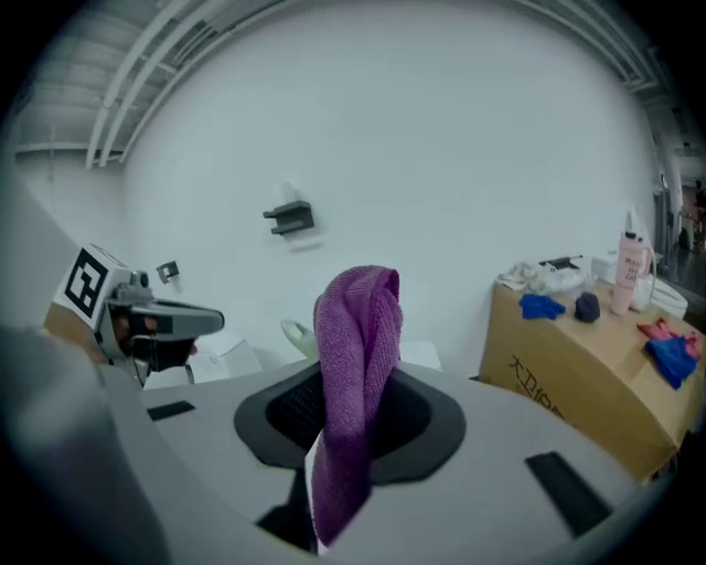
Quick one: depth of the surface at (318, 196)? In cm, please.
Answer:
Its depth is about 58.4 cm.
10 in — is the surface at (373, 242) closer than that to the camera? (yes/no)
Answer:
No
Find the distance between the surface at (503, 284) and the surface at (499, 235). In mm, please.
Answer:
Estimated: 194 mm.
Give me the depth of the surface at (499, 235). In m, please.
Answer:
About 0.527 m.
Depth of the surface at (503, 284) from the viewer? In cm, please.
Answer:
The surface at (503, 284) sits about 53.4 cm away.
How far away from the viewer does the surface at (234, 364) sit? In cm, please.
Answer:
About 56.5 cm from the camera.
